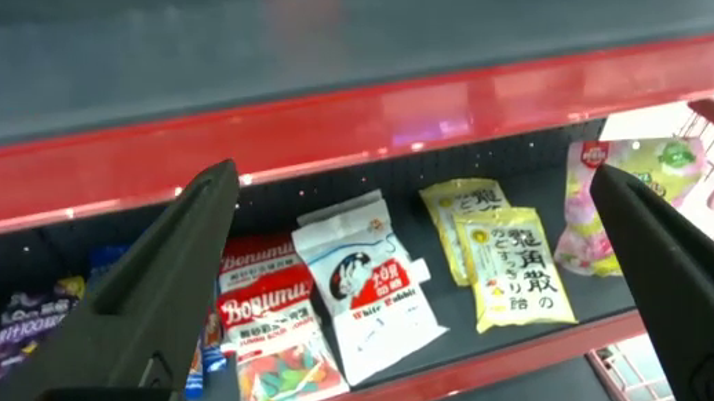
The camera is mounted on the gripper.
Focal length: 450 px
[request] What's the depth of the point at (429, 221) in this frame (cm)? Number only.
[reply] 70.4
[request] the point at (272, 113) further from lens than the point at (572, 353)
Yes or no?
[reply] No.
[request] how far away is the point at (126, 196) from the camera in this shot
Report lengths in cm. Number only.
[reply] 23.8
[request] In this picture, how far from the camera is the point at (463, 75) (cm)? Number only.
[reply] 24.8
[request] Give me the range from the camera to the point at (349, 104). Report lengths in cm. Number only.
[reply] 24.1
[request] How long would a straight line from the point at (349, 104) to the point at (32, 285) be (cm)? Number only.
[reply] 64.2
